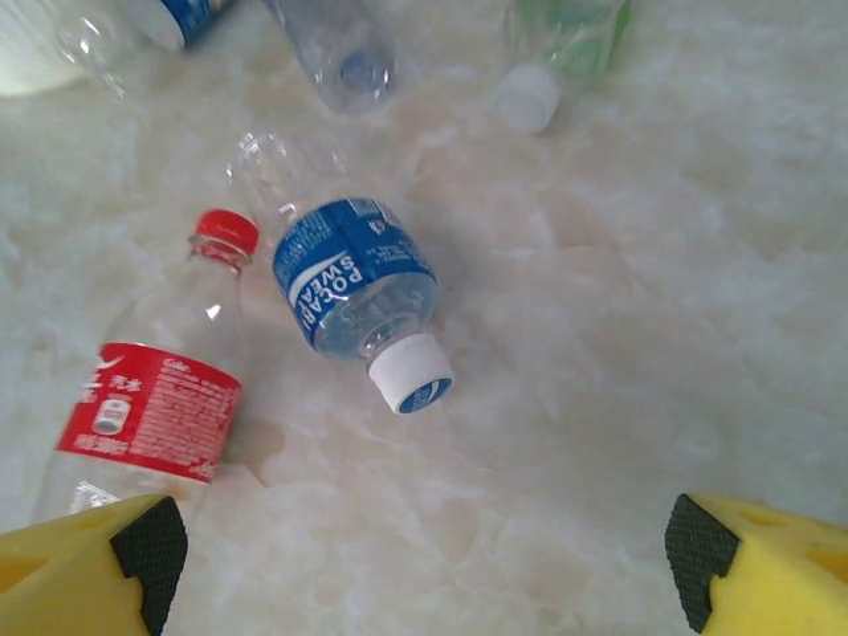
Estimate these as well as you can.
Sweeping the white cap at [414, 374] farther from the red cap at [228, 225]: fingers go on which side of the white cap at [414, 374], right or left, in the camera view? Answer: Left.
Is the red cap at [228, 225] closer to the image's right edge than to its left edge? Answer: No.
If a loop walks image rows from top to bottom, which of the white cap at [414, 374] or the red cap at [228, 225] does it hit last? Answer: The white cap.
